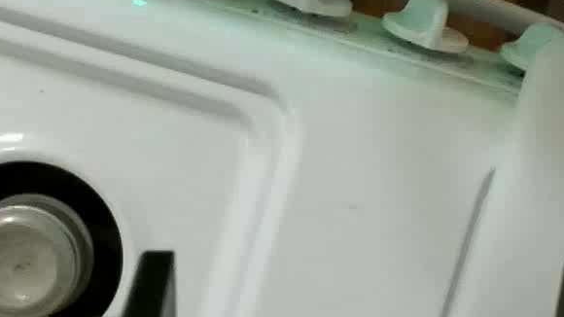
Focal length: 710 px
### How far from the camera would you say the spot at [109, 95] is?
313mm or so.

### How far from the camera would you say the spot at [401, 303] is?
304mm or so.

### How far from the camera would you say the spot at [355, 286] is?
303mm or so.

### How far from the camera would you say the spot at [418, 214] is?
303mm or so.

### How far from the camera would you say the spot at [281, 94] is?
301mm or so.

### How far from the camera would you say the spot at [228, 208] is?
315mm or so.

